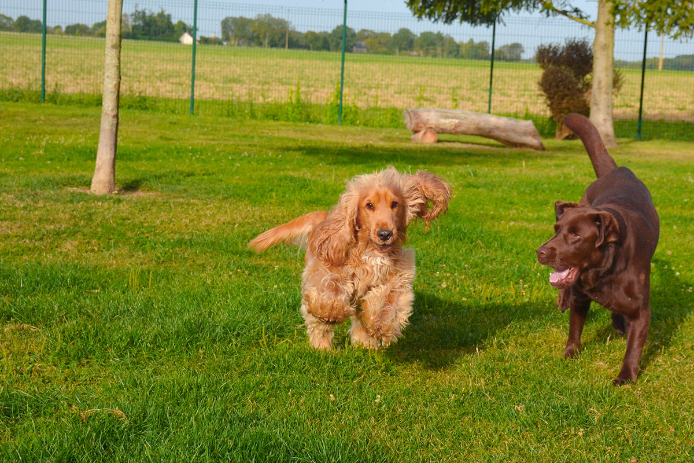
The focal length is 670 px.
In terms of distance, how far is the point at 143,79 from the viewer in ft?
113

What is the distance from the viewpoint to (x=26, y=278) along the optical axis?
17.3ft

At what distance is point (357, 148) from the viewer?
14469 mm

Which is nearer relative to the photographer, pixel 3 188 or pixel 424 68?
pixel 3 188

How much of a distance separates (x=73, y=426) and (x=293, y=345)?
1.63 metres

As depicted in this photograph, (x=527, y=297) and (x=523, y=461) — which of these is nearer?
(x=523, y=461)

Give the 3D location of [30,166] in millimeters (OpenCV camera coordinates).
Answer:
(-4725, -973, 10070)

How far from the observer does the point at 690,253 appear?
24.3 feet

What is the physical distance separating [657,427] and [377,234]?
6.14ft

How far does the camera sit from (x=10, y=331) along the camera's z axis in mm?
4387

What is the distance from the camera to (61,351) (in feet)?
13.6

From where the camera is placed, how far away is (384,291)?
420 centimetres

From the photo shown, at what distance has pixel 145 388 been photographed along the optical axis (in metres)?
3.66

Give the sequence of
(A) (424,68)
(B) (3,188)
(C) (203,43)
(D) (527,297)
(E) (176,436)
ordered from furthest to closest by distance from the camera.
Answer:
(A) (424,68), (C) (203,43), (B) (3,188), (D) (527,297), (E) (176,436)

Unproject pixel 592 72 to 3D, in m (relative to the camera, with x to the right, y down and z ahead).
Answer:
(6.77, -4.37, 18.56)

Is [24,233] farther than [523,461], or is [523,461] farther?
[24,233]

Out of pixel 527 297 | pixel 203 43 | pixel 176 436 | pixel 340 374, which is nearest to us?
pixel 176 436

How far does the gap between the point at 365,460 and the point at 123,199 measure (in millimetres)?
6002

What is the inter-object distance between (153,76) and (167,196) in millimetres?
28025

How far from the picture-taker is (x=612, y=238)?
409 cm

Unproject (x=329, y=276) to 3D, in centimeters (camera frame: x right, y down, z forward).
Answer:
(-11, 28, 417)

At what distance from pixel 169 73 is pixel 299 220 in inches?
1393

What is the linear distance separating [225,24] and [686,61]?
16.3 m
